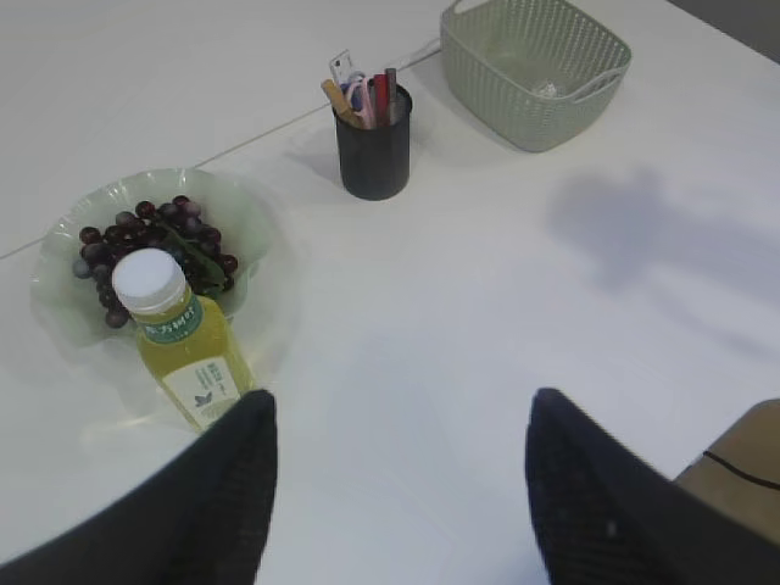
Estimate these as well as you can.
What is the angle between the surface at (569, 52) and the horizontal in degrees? 78
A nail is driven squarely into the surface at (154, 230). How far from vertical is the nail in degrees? 12
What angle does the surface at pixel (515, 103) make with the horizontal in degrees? 82
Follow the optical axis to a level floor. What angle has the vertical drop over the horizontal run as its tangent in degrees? 57
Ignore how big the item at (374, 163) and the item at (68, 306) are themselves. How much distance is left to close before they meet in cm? 9.8
